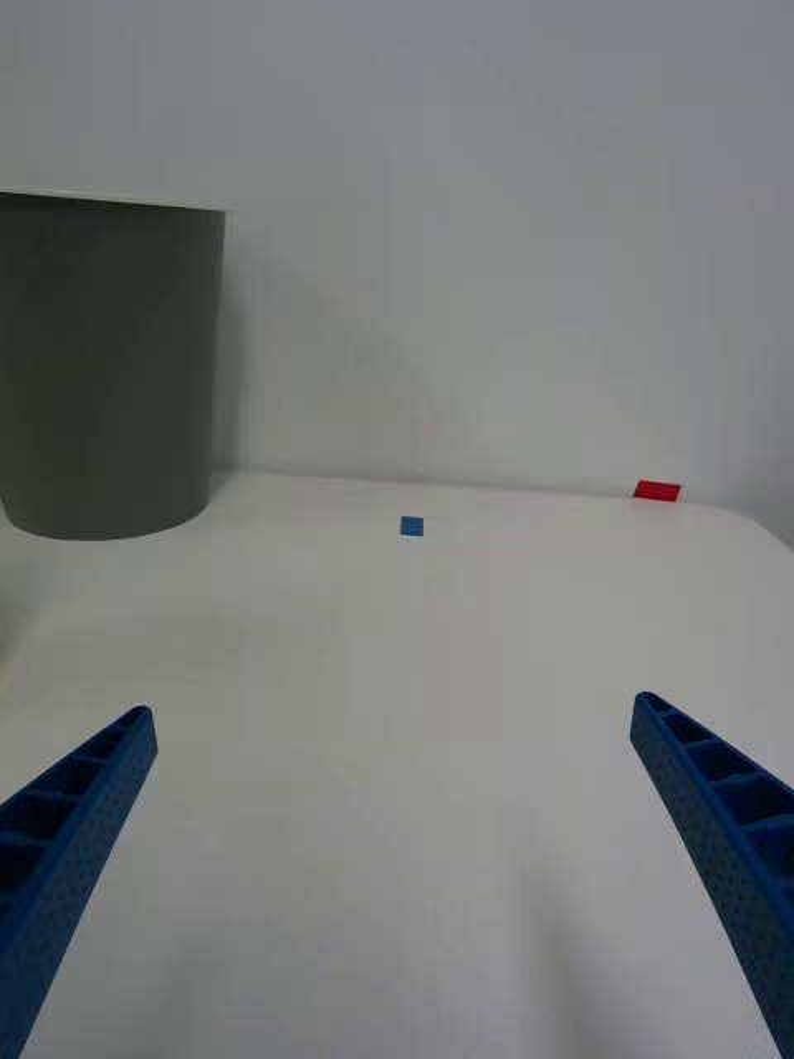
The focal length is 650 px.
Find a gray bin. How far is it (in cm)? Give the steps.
Position in the image: (106, 364)
Edge pixels: (112, 202), (112, 538)
Size in the image = 538 - 202 = 336 px
True size ≈ 22.5 cm
Depth = focal length × true size / size in the image = 650 × 22.5 / 336 = 43.5 cm
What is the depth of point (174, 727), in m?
0.308
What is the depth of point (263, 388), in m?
0.604
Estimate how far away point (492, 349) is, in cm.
59.2
